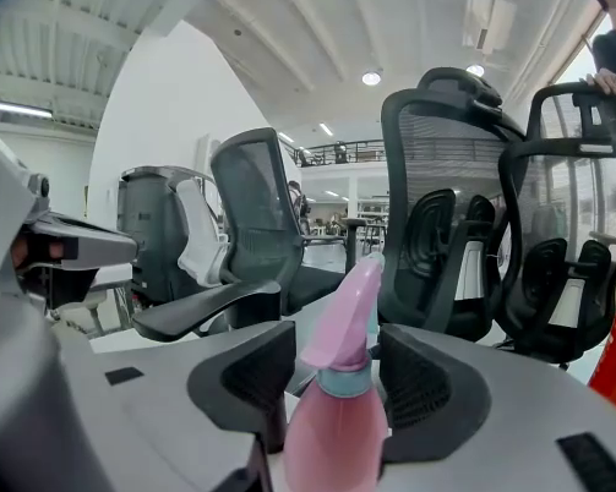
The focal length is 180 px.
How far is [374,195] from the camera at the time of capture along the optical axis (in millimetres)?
5393

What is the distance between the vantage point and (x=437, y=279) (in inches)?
16.69

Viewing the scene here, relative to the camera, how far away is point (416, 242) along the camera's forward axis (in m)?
0.458

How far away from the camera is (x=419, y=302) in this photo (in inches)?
17.69

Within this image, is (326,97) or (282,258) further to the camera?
(326,97)

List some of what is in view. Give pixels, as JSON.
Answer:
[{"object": "pink spray bottle", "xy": [337, 439]}]

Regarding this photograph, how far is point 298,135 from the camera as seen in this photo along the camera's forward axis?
6.213 metres

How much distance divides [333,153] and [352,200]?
1939mm

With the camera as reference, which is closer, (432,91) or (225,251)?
(432,91)

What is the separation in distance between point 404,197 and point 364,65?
6276 mm

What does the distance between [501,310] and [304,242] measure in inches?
28.20

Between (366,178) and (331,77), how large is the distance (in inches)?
138.73

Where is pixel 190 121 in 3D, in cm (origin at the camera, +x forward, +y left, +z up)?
(215.3, 175.3, 173.1)

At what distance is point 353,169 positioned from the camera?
5500 mm

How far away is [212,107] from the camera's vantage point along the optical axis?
94.49 inches

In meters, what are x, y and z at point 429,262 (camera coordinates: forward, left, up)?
(0.457, -0.344, -0.052)

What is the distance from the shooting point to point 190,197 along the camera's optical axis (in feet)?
3.108

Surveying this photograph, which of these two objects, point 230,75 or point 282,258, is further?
point 230,75
